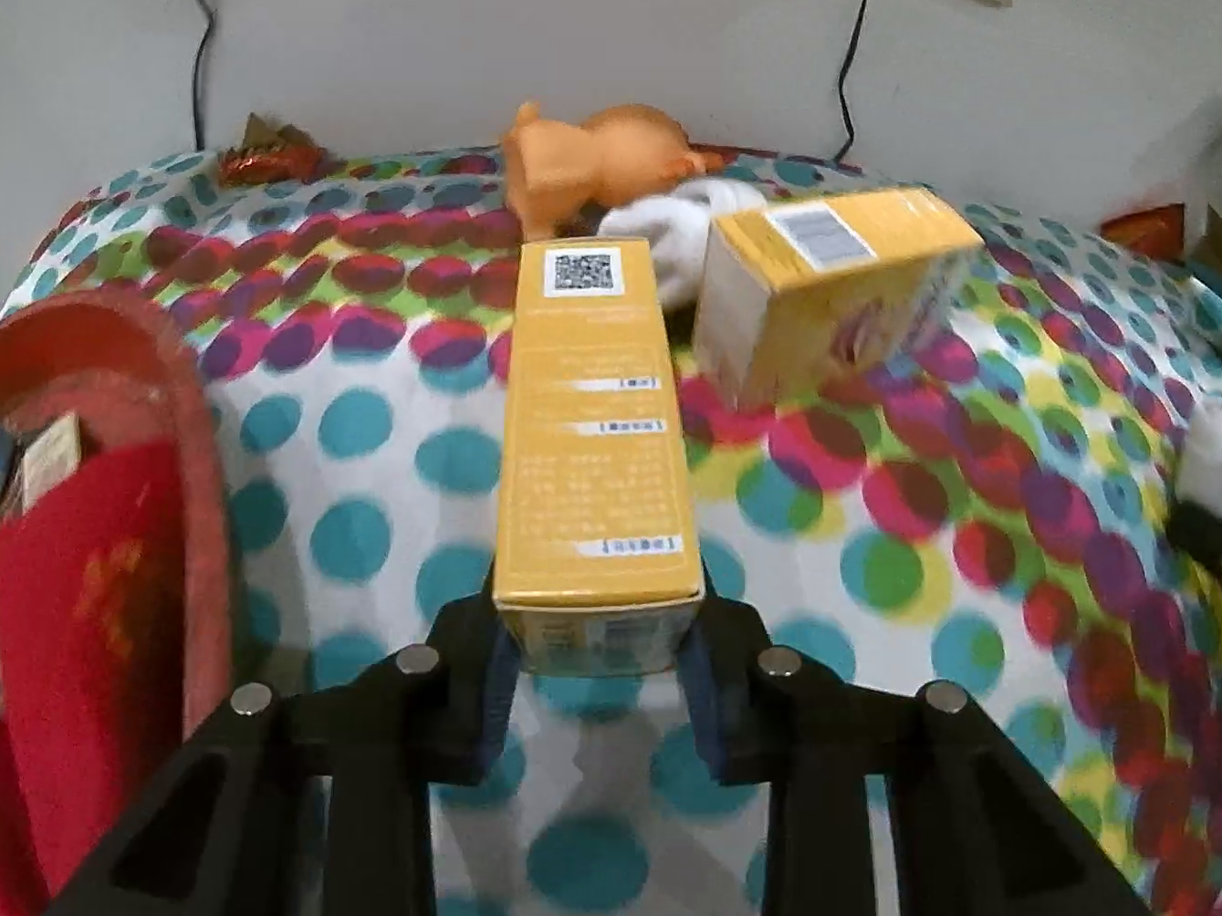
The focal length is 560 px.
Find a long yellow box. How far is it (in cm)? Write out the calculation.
Pixel: (593, 431)
Edge pixels: (502, 457), (686, 457)
Span in the image = 686 − 502 = 184 px
Real span ≈ 2.9 cm
Depth = focal length × real span / span in the image = 560 × 2.9 / 184 = 8.8 cm
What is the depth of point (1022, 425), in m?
0.15
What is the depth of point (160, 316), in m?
0.14
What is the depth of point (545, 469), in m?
0.09
